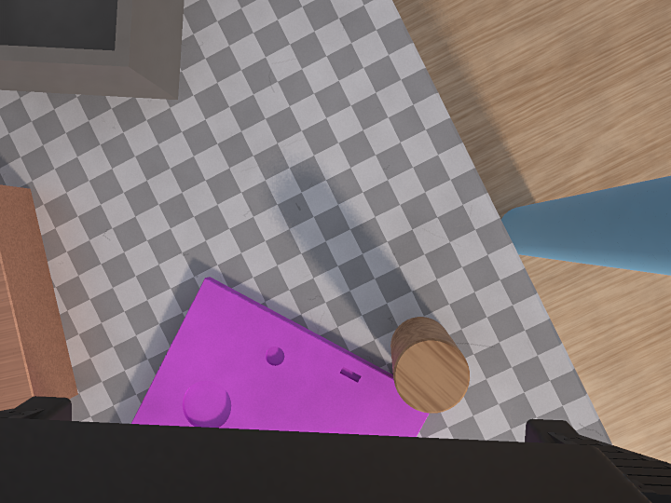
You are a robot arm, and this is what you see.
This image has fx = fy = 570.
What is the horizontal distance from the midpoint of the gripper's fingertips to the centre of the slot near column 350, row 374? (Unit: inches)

1.3in

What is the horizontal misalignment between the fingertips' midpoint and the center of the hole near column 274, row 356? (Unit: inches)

1.9in

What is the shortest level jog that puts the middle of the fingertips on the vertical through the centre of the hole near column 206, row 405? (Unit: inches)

3.8in

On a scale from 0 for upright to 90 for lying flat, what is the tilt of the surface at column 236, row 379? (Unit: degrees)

90°

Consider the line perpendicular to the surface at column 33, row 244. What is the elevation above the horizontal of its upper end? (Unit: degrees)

0°

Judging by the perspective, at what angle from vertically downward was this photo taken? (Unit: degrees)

5°

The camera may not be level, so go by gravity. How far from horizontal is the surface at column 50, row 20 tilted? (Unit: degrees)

0°

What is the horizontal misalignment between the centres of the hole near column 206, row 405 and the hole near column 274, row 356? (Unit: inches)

2.0in

